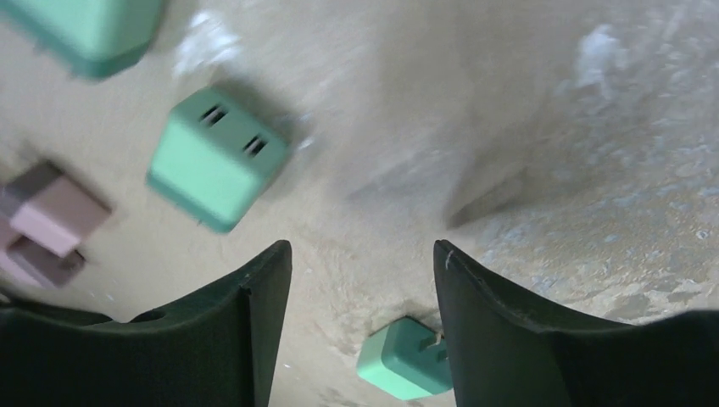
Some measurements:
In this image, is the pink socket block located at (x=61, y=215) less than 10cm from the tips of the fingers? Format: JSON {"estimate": false}
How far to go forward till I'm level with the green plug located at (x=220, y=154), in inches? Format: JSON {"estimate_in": 0.5}
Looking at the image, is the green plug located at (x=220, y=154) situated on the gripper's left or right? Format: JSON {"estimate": "left"}
